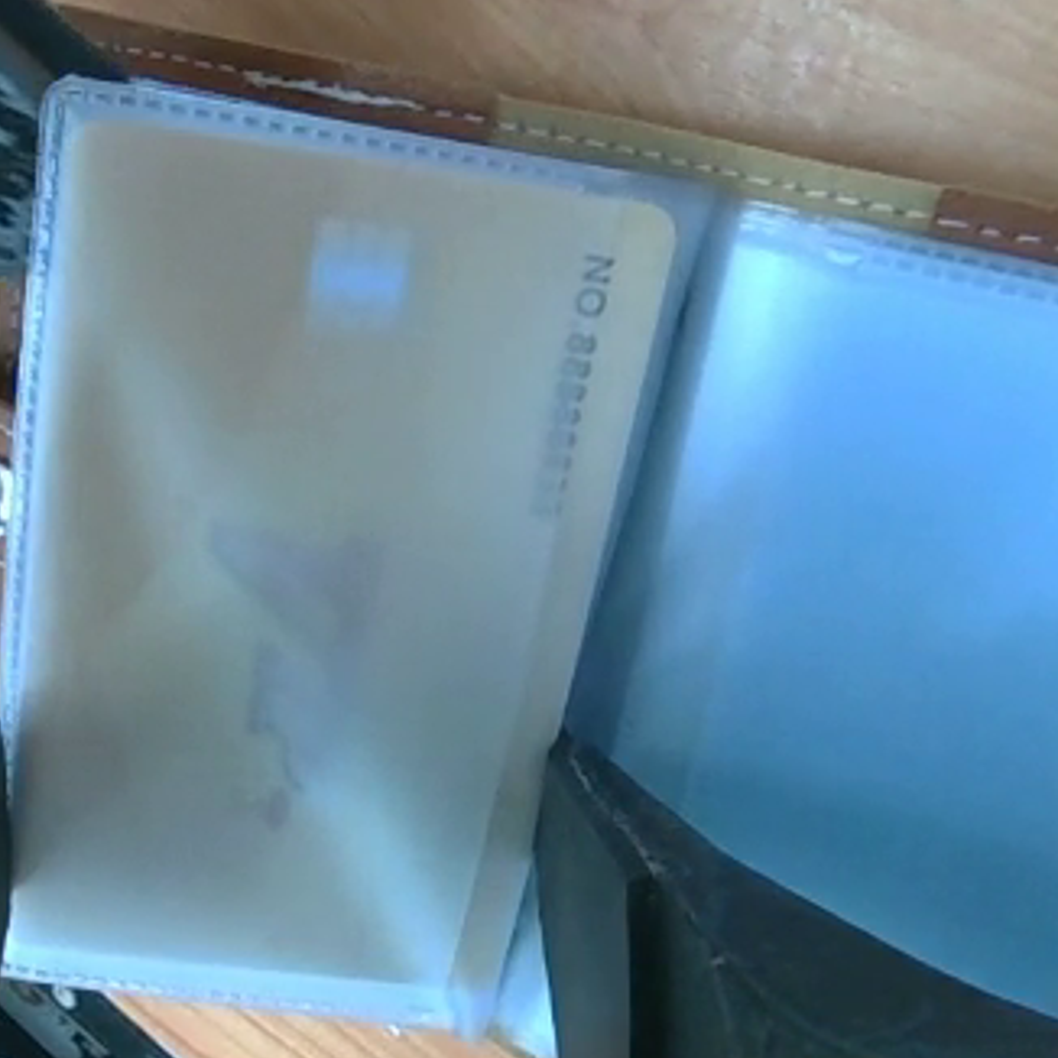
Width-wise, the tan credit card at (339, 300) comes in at 5.5 centimeters.
